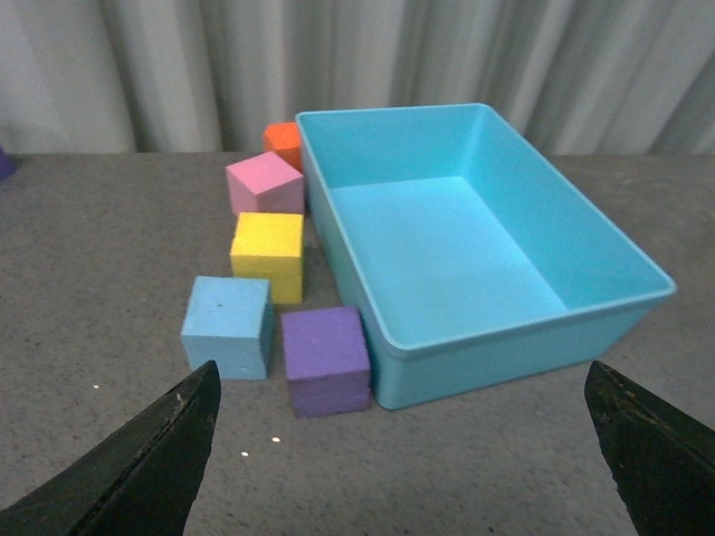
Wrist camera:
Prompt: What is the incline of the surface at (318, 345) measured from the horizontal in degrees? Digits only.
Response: 3

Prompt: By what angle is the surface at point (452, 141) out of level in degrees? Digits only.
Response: 88

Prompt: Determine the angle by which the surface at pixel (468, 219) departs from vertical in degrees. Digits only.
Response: 89

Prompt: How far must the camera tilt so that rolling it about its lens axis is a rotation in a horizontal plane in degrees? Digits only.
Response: 47

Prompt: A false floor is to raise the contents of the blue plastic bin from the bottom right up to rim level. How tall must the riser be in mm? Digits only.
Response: 101

